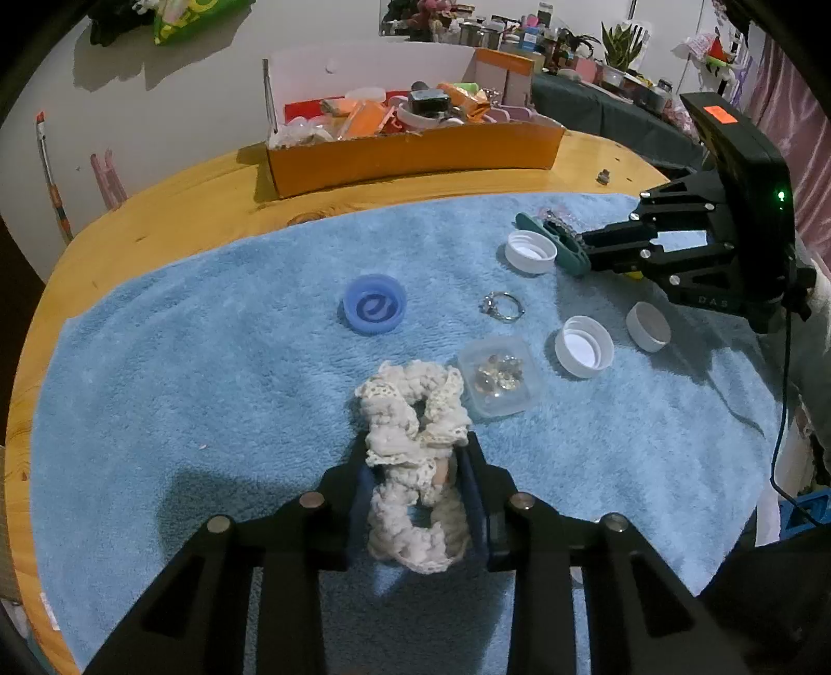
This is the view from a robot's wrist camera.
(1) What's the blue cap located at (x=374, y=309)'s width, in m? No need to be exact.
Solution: 0.03 metres.
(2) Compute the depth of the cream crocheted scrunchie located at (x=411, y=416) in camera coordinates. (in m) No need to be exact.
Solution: 0.11 metres.
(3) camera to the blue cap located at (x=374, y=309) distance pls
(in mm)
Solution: 159 millimetres.
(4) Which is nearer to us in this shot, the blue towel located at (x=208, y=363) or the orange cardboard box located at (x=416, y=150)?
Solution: The blue towel.
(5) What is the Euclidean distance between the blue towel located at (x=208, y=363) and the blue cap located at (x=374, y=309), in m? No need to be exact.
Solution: 0.09 metres.
